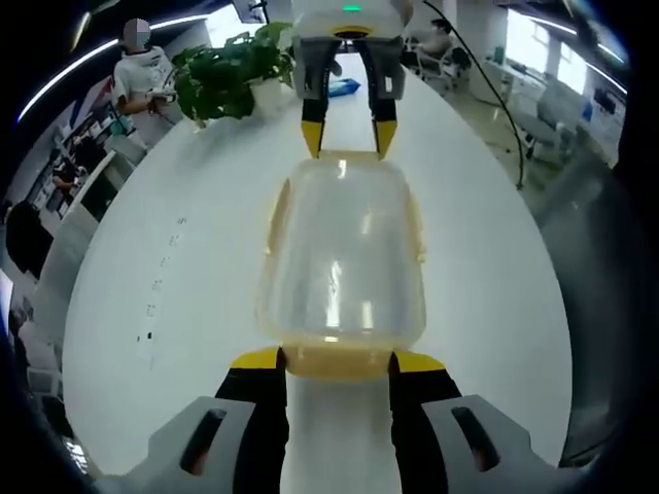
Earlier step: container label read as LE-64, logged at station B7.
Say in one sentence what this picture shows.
Two grippers with yellow-tipped fingers hold a clear plastic container from opposite ends above a white table in an office-like room.
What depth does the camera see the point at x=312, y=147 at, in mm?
The image puts the point at x=312, y=147 at a depth of 204 mm.
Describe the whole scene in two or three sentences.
A wide-angle view looks over a white tabletop where a translucent container is held between a gripper at the near end and another at the far end. A leafy green plant and a small blue item sit toward the back of the table. Around it is a bright room with desks, chairs, windows and several people.
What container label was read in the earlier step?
LE-64
